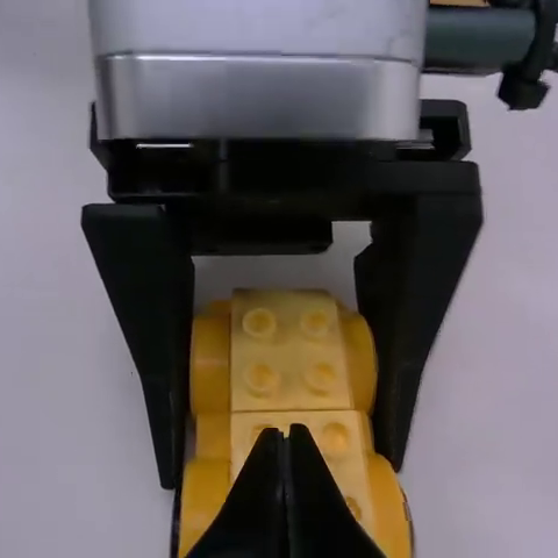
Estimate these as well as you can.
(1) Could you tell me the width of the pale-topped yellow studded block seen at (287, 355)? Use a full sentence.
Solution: The pale-topped yellow studded block seen at (287, 355) has a width of 3.2 centimetres.
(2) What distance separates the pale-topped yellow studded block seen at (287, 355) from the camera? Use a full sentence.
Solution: Looking through the camera, the pale-topped yellow studded block seen at (287, 355) is about 12.8 centimetres away.
